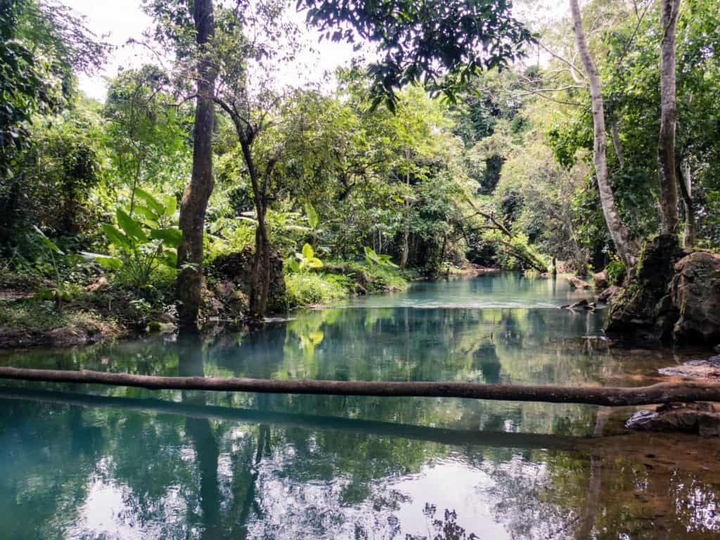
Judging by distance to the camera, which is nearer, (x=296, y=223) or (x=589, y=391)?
(x=589, y=391)

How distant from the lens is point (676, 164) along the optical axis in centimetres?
1034

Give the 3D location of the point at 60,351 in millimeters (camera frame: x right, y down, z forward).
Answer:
(-4565, 1239, 7301)

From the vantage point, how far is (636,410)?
173 inches

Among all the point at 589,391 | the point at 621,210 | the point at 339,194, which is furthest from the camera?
the point at 339,194

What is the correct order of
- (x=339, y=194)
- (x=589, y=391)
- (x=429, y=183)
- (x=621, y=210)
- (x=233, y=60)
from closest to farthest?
(x=589, y=391) → (x=233, y=60) → (x=621, y=210) → (x=339, y=194) → (x=429, y=183)

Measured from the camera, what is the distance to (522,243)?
3194cm

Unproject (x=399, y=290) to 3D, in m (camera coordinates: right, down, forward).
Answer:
(1.74, 0.89, 21.31)

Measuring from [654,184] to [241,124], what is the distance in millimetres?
9015

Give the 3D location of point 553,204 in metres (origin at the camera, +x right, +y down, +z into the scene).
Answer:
(10.85, -3.64, 26.80)

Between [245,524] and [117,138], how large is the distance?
28.7 ft

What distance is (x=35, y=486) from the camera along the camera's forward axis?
319cm

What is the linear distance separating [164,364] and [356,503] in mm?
4624

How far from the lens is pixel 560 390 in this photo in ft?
11.6

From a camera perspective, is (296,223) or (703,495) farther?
(296,223)

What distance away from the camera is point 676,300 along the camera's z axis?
25.3 ft

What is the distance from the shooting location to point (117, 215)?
929cm

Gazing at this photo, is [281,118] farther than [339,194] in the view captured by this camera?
No

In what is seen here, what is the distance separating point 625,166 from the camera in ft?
34.5

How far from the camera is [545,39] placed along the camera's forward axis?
567 inches

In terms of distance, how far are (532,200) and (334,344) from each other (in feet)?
72.5

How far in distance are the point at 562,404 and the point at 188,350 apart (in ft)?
18.3

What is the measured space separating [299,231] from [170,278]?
5.51 meters
